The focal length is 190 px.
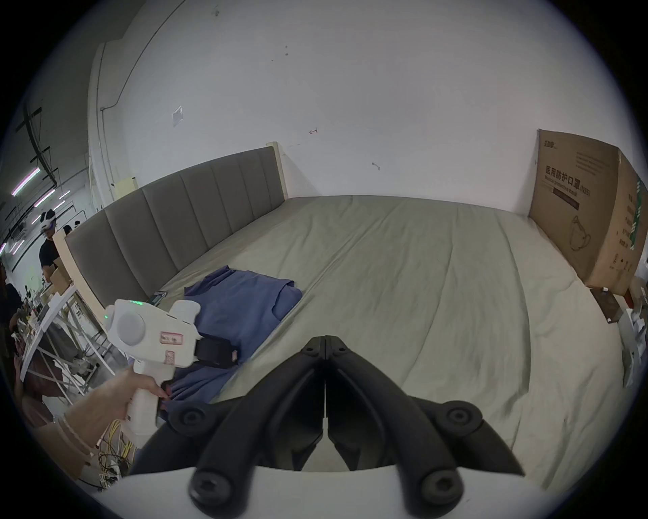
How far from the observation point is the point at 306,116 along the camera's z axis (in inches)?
34.31

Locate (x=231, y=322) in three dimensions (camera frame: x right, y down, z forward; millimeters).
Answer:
(-200, 135, 371)

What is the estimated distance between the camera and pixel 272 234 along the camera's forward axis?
730 mm

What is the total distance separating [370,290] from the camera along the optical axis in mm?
402

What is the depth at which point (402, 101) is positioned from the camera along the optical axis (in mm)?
658

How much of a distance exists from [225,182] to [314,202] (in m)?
0.467

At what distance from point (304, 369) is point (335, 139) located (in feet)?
3.552

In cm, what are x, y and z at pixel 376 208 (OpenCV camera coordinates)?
(23.5, -22.9, 81.3)

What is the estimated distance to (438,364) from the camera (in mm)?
238

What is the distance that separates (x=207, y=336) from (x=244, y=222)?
74.8 cm

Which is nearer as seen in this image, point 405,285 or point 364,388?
point 364,388

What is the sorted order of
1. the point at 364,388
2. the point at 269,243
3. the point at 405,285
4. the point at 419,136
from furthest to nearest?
the point at 419,136 → the point at 269,243 → the point at 405,285 → the point at 364,388

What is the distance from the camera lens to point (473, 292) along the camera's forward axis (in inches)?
13.27

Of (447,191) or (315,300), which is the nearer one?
(315,300)

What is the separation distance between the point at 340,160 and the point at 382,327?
0.925 metres

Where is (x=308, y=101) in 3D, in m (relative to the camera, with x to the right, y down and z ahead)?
(-0.083, -0.864, 0.815)

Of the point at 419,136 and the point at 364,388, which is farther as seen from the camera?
the point at 419,136

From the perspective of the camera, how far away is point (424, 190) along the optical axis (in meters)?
0.869

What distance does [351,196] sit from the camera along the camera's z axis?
100.8 centimetres

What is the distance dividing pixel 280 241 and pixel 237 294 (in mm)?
279

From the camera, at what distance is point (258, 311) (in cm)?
39.1

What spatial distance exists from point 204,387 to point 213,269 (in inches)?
16.35

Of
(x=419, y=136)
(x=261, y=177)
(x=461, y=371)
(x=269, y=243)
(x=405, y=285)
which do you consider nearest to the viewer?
(x=461, y=371)
